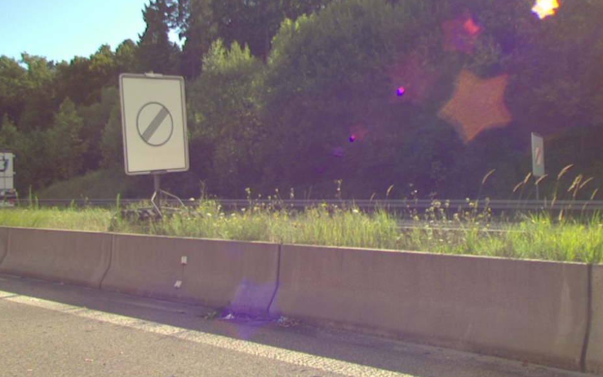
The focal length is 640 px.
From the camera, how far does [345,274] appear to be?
6999mm

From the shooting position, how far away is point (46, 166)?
5818 centimetres

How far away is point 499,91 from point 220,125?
1813 centimetres

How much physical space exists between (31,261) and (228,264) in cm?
504

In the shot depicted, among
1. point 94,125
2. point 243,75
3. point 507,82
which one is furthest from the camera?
point 94,125

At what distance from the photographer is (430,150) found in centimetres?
2996

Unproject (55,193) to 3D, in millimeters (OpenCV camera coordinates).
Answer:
(-20973, 472, 54447)

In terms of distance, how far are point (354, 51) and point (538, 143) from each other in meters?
10.7

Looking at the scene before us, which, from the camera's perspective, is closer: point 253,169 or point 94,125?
point 253,169

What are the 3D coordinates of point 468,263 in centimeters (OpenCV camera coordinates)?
(157, 68, 610)

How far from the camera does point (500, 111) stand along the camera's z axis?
27473mm

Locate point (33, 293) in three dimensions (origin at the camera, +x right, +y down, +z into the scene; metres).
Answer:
(-3.97, 1.50, 9.48)

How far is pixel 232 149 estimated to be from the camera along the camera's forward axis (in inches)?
1516

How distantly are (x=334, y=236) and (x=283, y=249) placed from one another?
63 cm

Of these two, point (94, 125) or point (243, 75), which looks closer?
point (243, 75)

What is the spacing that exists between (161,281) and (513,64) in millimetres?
21598

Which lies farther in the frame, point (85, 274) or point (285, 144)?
point (285, 144)

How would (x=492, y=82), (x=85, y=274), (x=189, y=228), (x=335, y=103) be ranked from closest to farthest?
(x=189, y=228)
(x=85, y=274)
(x=492, y=82)
(x=335, y=103)

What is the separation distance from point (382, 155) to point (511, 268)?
83.3ft

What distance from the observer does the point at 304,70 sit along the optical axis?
3263 centimetres

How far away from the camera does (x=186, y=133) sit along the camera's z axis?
37.1ft

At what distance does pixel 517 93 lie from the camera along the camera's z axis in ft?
87.5

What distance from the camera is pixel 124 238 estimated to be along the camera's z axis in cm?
1006
